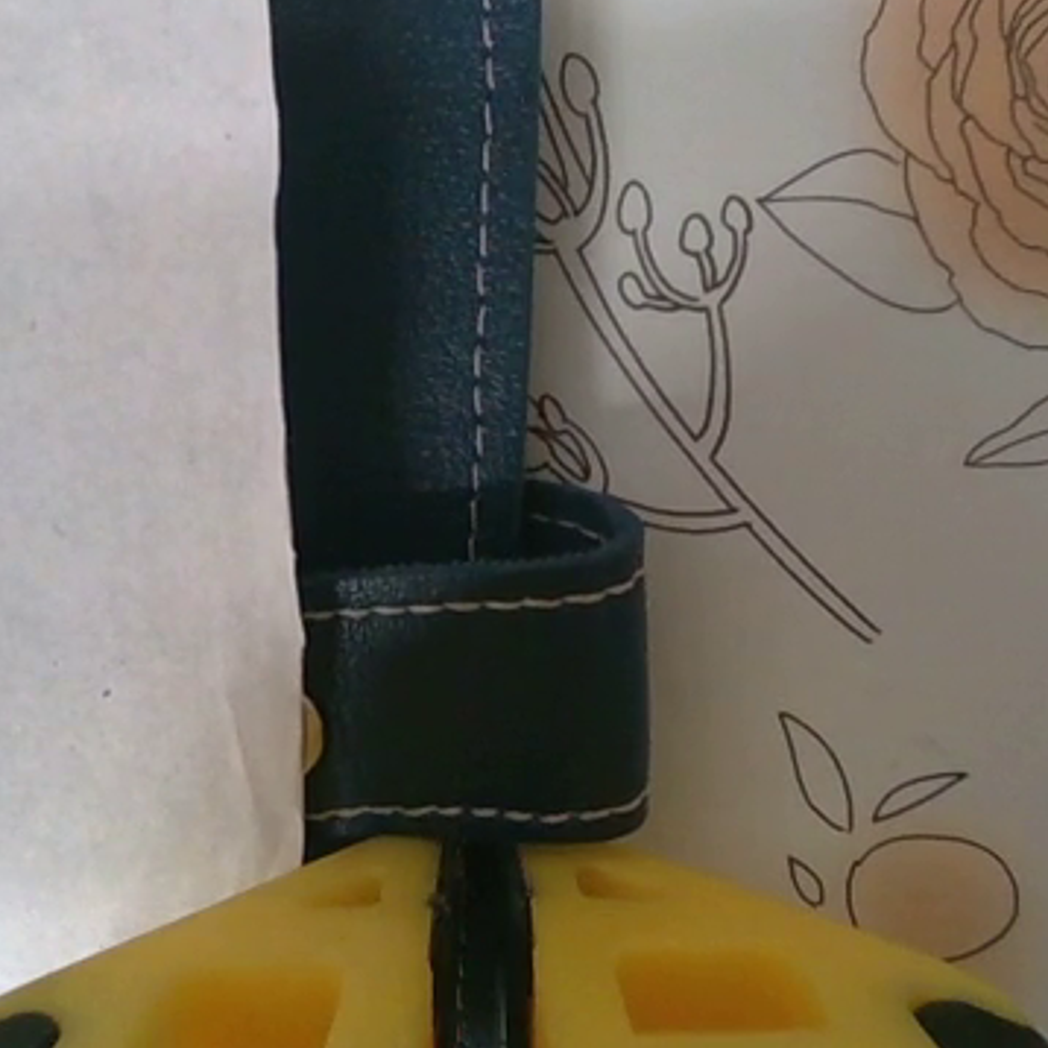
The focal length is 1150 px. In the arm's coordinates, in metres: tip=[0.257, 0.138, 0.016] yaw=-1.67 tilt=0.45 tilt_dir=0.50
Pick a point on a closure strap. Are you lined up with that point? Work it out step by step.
Closure strap: pixel (472, 695)
Spot straight below the gripper: (479, 879)
Error right in the picture ≈ 0.002 m
Error up in the picture ≈ 0.019 m
Picture right, in the arm's axes = (cos(yaw), sin(yaw)) = (cos(-1.67), sin(-1.67)) = (-0.099, -0.995)
Picture up, in the arm's axes = (-sin(yaw), cos(yaw)) = (0.995, -0.099)
Move = error right * picture right + error up * picture up = 0.002 * (-0.099, -0.995) + 0.019 * (0.995, -0.099) = (0.019, -0.004) m
New position = tip + move = (0.257, 0.138) + (0.019, -0.004) = (0.276, 0.134) m
Distance to move = sqrt(0.019^2 + (-0.004)^2) = 0.019 m
Lined up (within 0.02 m)? 0.019 < 0.02, so yes
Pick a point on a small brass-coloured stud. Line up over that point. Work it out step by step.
Small brass-coloured stud: pixel (311, 739)
Spot straight below the gripper: (479, 879)
Error right in the picture ≈ -0.010 m
Error up in the picture ≈ 0.016 m
Picture right, in the arm's axes = (cos(yaw), sin(yaw)) = (cos(-1.67), sin(-1.67)) = (-0.099, -0.995)
Picture up, in the arm's axes = (-sin(yaw), cos(yaw)) = (0.995, -0.099)
Move = error right * picture right + error up * picture up = -0.010 * (-0.099, -0.995) + 0.016 * (0.995, -0.099) = (0.017, 0.008) m
New position = tip + move = (0.257, 0.138) + (0.017, 0.008) = (0.274, 0.146) m
Distance to move = sqrt(0.017^2 + 0.008^2) = 0.019 m
Lined up before moving (within 0.02 m)? 0.019 < 0.02, so yes
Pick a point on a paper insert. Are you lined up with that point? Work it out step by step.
Paper insert: pixel (19, 475)
Spot straight below the gripper: (479, 879)
Error right in the picture ≈ -0.032 m
Error up in the picture ≈ 0.035 m
Picture right, in the arm's axes = (cos(yaw), sin(yaw)) = (cos(-1.67), sin(-1.67)) = (-0.099, -0.995)
Picture up, in the arm's axes = (-sin(yaw), cos(yaw)) = (0.995, -0.099)
Move = error right * picture right + error up * picture up = -0.032 * (-0.099, -0.995) + 0.035 * (0.995, -0.099) = (0.038, 0.028) m
New position = tip + move = (0.257, 0.138) + (0.038, 0.028) = (0.295, 0.166) m
Distance to move = sqrt(0.038^2 + 0.028^2) = 0.047 m
Lined up (within 0.02 m)? 0.047 >= 0.02, so no
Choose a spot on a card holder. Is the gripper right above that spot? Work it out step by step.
Card holder: pixel (399, 212)
Spot straight below the gripper: (479, 879)
Error right in the picture ≈ -0.004 m
Error up in the picture ≈ 0.054 m
Picture right, in the arm's axes = (cos(yaw), sin(yaw)) = (cos(-1.67), sin(-1.67)) = (-0.099, -0.995)
Picture up, in the arm's axes = (-sin(yaw), cos(yaw)) = (0.995, -0.099)
Move = error right * picture right + error up * picture up = -0.004 * (-0.099, -0.995) + 0.054 * (0.995, -0.099) = (0.054, -0.001) m
New position = tip + move = (0.257, 0.138) + (0.054, -0.001) = (0.311, 0.137) m
Distance to move = sqrt(0.054^2 + (-0.001)^2) = 0.054 m
Lined up (within 0.02 m)? 0.054 >= 0.02, so no
